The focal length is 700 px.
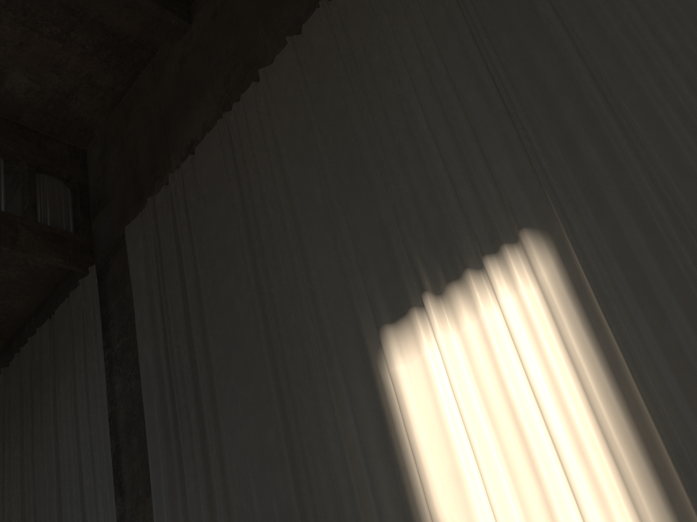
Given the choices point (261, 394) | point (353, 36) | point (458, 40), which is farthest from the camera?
point (353, 36)

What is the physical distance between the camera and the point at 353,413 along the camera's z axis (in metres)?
6.39

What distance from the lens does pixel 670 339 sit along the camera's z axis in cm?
455

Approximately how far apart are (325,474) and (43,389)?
7.21 meters

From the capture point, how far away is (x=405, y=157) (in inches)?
271

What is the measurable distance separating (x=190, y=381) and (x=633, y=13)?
19.8 ft

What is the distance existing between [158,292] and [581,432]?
6.46 m

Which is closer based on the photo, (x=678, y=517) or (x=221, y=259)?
(x=678, y=517)

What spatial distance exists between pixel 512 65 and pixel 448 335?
2.39 m

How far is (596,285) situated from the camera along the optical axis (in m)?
5.01

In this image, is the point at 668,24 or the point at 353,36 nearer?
the point at 668,24

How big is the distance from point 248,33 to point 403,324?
5.54 meters

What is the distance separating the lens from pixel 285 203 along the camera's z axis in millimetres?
8154

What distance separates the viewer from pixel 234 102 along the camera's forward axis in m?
9.49

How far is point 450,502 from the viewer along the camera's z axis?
5.41 meters

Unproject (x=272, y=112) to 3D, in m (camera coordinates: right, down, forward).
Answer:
(-0.91, -1.77, 8.79)

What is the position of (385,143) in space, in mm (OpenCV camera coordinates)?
(371, -1162, 7207)

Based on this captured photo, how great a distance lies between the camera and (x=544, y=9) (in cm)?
616

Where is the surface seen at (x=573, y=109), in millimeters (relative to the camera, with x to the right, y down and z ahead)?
(1775, -1183, 5687)

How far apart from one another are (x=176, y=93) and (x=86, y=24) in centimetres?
176

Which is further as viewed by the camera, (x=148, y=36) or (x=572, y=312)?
(x=148, y=36)

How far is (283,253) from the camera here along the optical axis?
7.86 m

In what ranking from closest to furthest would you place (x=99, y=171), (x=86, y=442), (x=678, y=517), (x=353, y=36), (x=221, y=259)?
1. (x=678, y=517)
2. (x=353, y=36)
3. (x=221, y=259)
4. (x=86, y=442)
5. (x=99, y=171)
